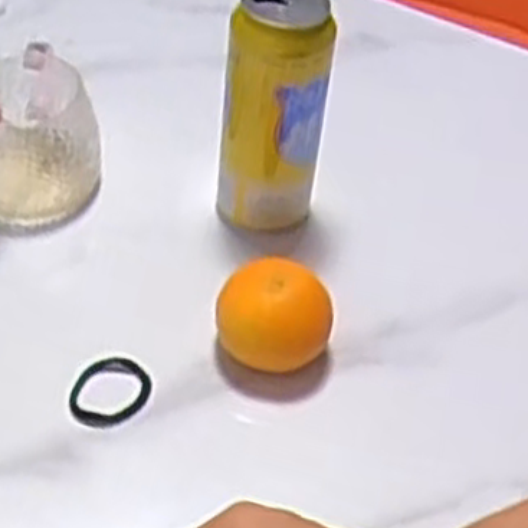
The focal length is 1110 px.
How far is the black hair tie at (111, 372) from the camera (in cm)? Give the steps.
Edges: (68, 393), (152, 392)
Real span ~ 4.9 cm
Apparent span = sqrt((152 - 68)**2 + (393 - 392)**2) = 84 px
Depth = focal length * real span / apparent span = 1110 * 4.9 / 84 = 64.8 cm
